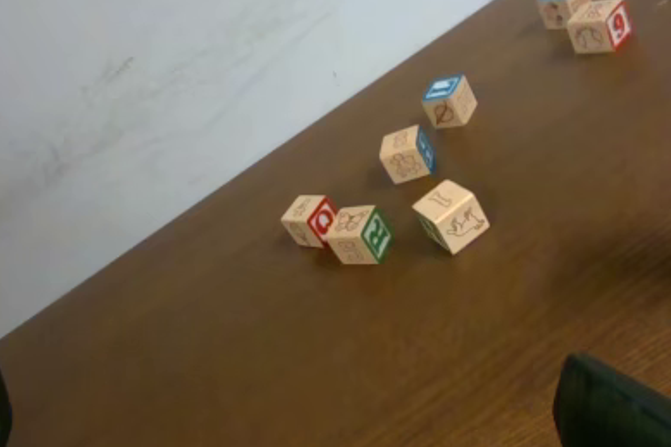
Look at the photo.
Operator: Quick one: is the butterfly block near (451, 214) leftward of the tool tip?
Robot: no
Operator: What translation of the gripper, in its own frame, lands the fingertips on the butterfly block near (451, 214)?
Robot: 10.0 centimetres to the right, 9.1 centimetres down, 22.9 centimetres forward
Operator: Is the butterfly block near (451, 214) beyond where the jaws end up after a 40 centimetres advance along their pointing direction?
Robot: no
